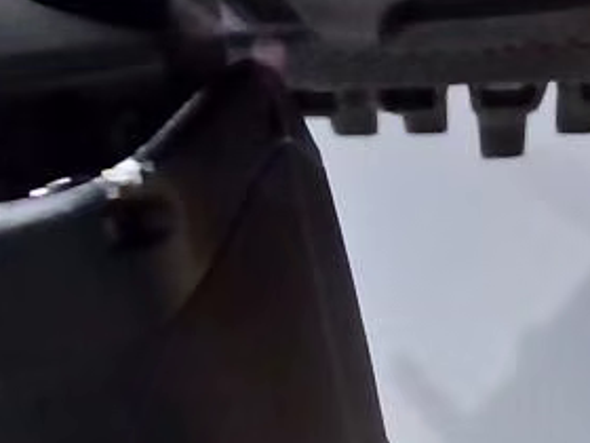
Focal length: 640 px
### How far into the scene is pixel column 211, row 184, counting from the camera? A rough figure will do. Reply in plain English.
Around 6 centimeters.

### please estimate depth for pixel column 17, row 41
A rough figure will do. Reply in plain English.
The depth is 7 centimeters.

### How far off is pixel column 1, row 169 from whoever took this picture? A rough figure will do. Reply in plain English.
The camera is 8 centimeters from pixel column 1, row 169.

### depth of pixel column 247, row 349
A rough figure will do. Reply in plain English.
6 centimeters or so.

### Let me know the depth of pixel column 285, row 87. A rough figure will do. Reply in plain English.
Approximately 8 centimeters.

